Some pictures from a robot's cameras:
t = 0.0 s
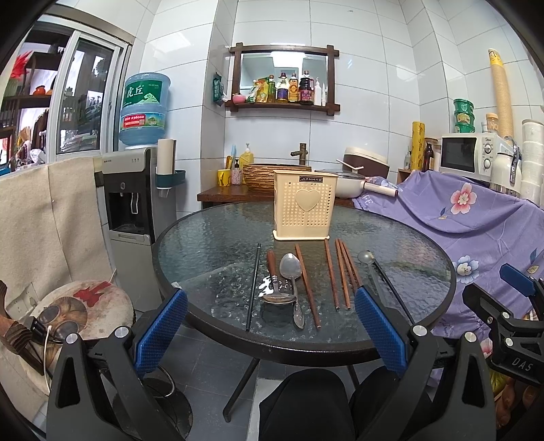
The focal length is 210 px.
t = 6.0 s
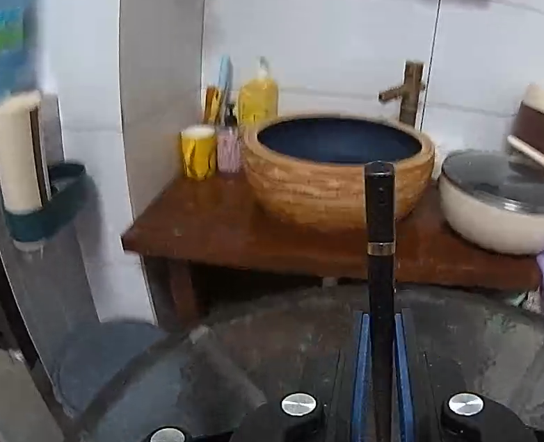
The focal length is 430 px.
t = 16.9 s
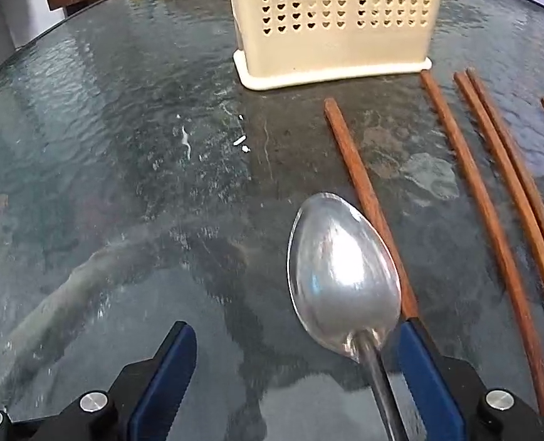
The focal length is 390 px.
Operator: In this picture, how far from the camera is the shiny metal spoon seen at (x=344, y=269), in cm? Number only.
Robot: 11.7
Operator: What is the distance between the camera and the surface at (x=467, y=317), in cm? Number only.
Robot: 12.6
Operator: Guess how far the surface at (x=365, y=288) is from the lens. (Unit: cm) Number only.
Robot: 11.6
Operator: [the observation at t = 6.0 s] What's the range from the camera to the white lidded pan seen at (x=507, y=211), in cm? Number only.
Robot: 63.4
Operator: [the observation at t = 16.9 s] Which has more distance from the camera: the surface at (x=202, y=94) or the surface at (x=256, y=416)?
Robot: surface at (x=202, y=94)
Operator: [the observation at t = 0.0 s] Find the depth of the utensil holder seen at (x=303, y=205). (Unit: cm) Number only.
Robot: 45.8
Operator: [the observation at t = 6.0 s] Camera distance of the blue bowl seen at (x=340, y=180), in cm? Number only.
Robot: 68.9
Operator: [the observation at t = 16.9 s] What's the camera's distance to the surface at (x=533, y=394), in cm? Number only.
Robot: 10.2
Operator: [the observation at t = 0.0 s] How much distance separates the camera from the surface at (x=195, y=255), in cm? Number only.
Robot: 39.4
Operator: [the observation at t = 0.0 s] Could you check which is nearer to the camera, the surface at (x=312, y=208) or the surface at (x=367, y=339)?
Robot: surface at (x=367, y=339)
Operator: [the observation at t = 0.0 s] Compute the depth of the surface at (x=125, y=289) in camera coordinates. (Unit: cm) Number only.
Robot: 100.2
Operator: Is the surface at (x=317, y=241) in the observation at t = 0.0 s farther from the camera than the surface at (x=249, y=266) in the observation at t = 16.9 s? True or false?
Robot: True
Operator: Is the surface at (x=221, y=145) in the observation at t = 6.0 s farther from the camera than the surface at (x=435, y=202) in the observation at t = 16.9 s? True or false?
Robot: True
